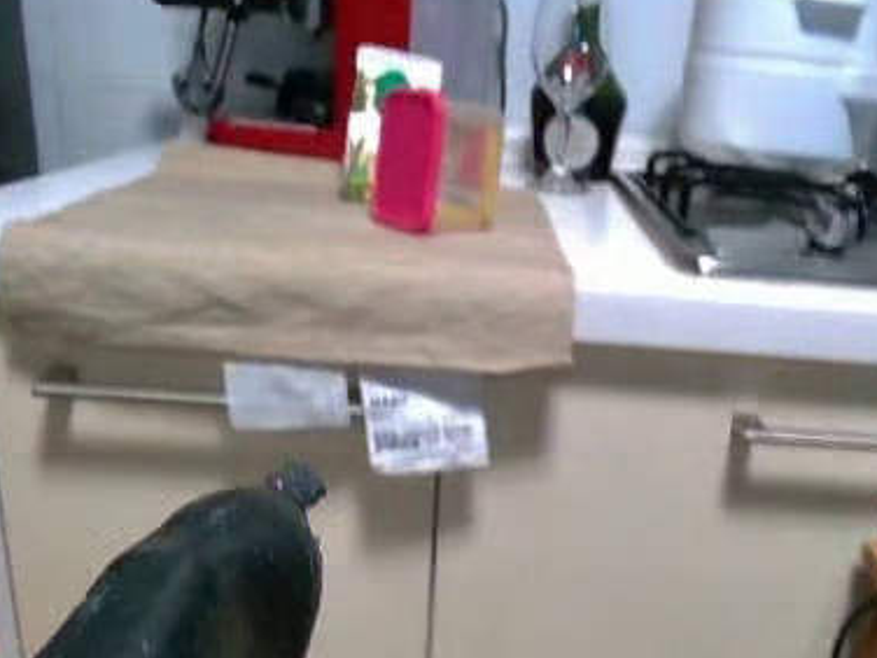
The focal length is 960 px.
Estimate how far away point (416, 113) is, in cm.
61.0
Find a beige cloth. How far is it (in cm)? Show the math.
Position in the image: (232, 253)
Edges: (2, 236), (570, 276)
Apparent size = sqrt((570 - 2)^2 + (276 - 236)^2) = 569 px
True size: about 32.2 cm
Distance = focal length * true size / apparent size = 960 * 32.2 / 569 = 54.3 cm
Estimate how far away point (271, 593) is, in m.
0.09
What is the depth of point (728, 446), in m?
0.61
